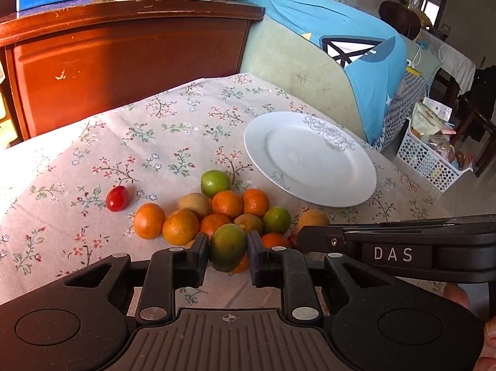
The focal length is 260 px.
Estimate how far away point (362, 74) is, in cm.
37.8
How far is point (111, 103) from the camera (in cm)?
36.9
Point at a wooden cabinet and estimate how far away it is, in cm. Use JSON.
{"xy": [125, 54], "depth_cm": 33.4}
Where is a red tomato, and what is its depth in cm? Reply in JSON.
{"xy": [117, 199], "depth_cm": 23.3}
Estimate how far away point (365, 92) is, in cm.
38.7
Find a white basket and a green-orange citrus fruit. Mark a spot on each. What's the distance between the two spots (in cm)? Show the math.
White basket: pixel (431, 158), depth ≈ 97.6 cm
Green-orange citrus fruit: pixel (227, 246), depth ≈ 13.7 cm
Offset across the image ≈ 98.1 cm
Depth offset = 97.6 - 13.7 = 83.9 cm
Distance = √(offset across the image² + depth offset²) = √(98.1² + 83.9²) = 129.1 cm
